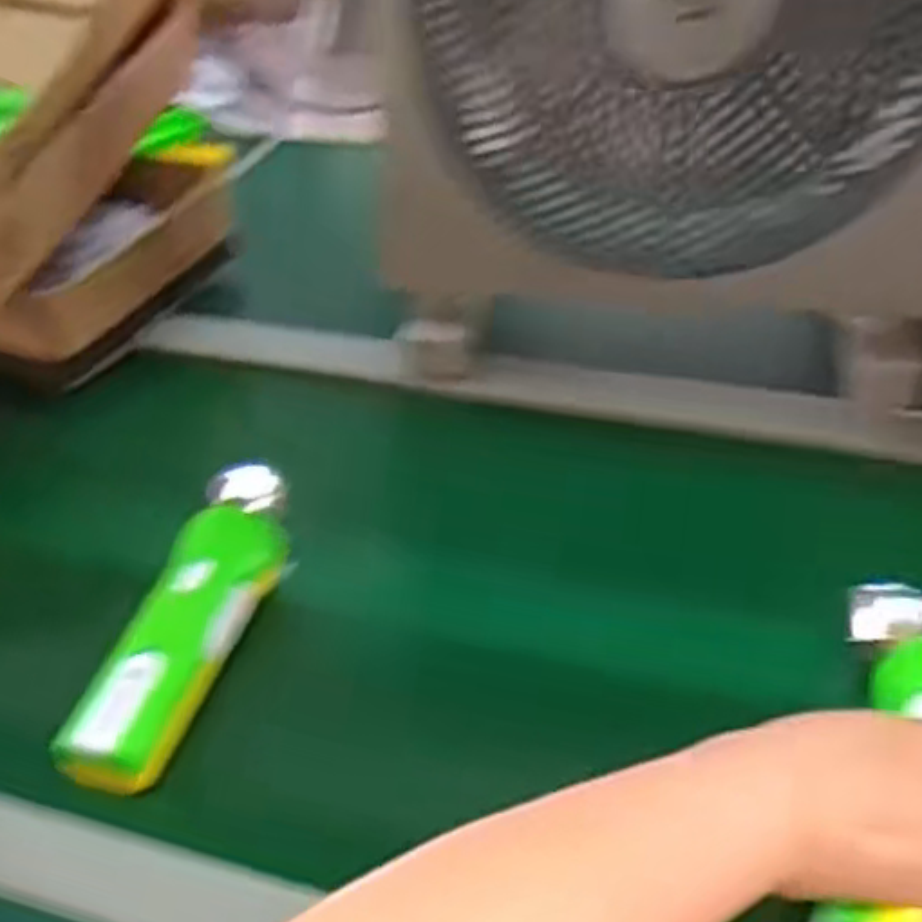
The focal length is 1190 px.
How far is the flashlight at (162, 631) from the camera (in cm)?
61.5
